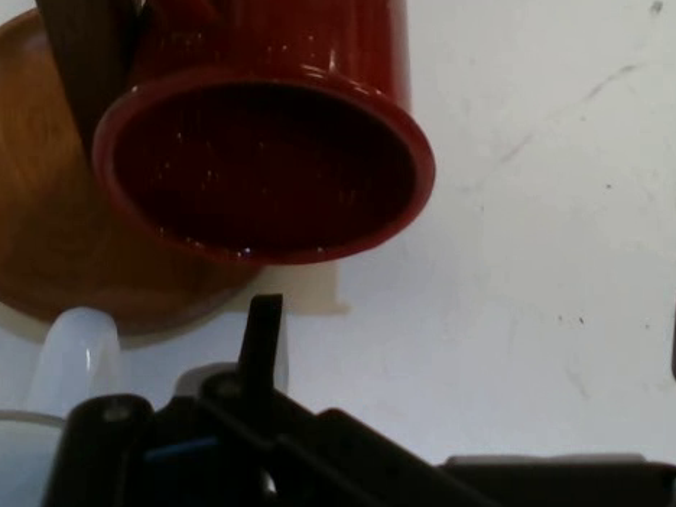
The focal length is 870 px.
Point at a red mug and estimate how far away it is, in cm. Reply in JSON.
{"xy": [263, 142], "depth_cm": 31.0}
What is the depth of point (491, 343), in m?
0.33
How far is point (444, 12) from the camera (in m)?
0.40
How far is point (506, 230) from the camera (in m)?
0.35
